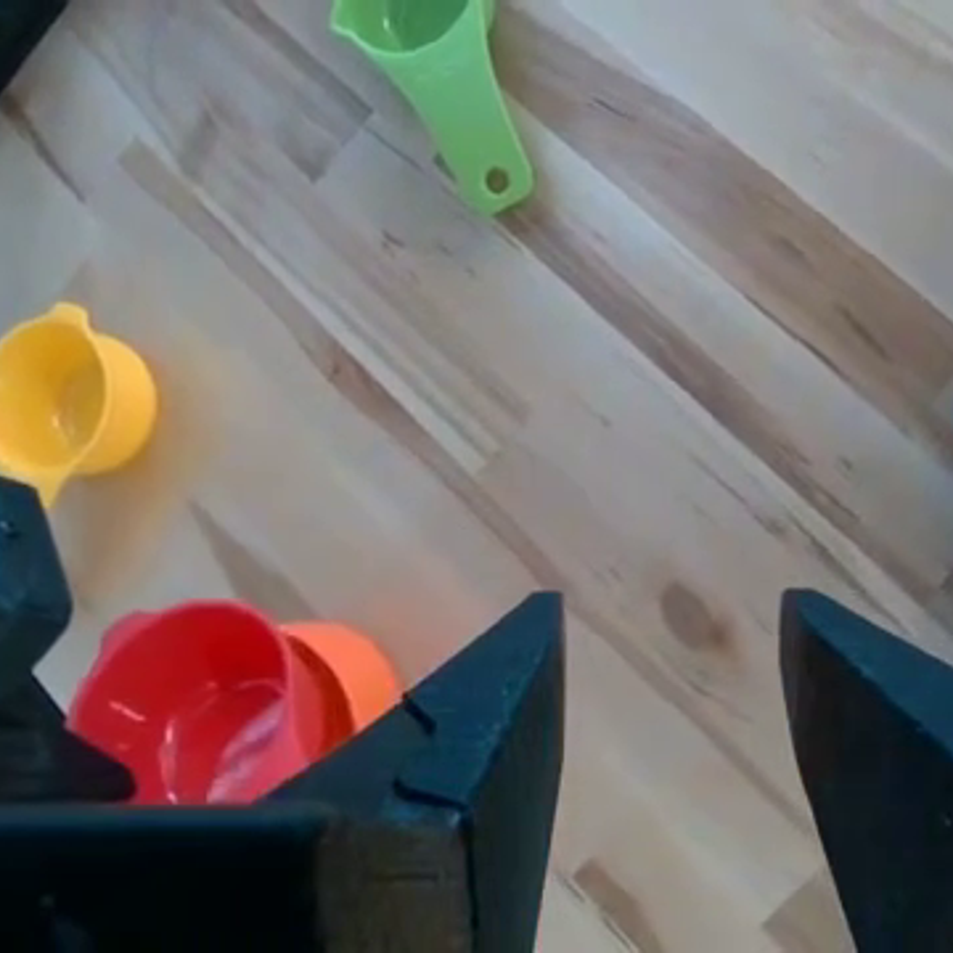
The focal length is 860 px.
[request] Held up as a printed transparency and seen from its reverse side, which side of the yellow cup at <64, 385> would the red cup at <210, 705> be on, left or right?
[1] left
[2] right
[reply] [1] left
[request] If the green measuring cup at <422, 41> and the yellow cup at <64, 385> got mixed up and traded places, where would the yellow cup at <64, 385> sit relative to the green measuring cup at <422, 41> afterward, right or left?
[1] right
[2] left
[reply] [1] right
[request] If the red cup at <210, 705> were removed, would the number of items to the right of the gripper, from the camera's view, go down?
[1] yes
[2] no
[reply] [2] no
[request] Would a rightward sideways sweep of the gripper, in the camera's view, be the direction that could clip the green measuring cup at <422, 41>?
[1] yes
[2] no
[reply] [2] no
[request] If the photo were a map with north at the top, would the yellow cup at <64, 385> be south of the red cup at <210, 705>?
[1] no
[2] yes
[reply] [1] no
